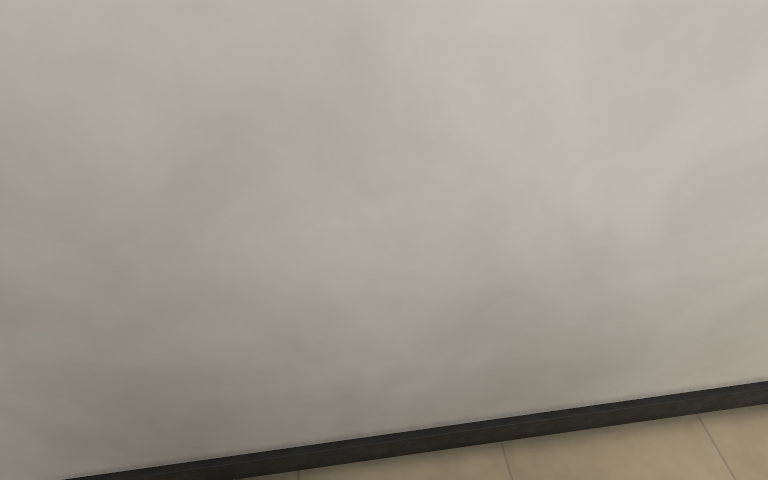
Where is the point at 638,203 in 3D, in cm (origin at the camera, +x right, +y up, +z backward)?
(41.2, 5.9, -89.8)

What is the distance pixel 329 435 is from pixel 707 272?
0.866m

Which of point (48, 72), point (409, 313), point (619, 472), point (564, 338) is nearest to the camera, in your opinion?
point (48, 72)

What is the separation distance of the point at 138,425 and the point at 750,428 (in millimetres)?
1426

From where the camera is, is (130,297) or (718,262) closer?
(130,297)

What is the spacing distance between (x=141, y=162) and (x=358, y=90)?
11.98 inches

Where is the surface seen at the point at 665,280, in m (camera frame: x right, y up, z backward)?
(0.530, -0.076, -1.043)

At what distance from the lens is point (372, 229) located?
867mm

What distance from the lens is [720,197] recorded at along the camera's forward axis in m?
0.912

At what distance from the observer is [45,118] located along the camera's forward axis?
0.679 metres

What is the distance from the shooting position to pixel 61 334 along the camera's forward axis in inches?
37.12

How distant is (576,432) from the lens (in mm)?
1373

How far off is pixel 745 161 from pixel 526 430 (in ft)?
2.572

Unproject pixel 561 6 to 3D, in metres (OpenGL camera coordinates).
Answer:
(0.212, 0.279, -0.662)

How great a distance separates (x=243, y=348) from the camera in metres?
1.028

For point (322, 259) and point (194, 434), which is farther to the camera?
point (194, 434)

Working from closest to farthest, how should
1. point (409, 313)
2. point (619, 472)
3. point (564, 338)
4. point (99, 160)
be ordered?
point (99, 160) < point (409, 313) < point (564, 338) < point (619, 472)

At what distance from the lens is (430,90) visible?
71.6cm

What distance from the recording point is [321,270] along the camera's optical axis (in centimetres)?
91.4

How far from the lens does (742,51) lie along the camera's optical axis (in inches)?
28.85

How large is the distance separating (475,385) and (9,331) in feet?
2.915

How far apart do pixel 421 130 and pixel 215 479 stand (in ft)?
3.340

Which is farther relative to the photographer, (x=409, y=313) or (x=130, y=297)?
(x=409, y=313)
